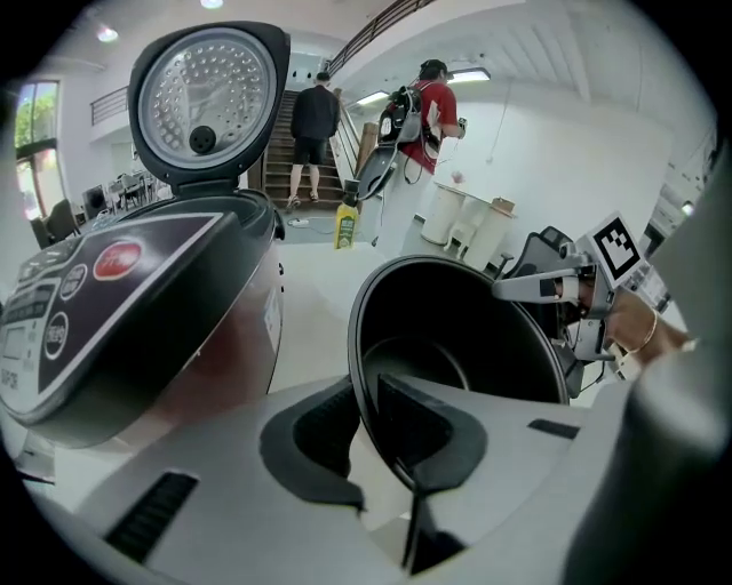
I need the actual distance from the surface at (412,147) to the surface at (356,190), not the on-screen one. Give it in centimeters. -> ~97.5 cm.
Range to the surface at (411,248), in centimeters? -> ~192.7 cm.
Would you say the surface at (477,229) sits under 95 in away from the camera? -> Yep.
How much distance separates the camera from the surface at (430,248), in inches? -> ~81.5 in.
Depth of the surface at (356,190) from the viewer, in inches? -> ~14.1 in.
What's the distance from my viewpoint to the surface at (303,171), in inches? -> ~89.0 in.
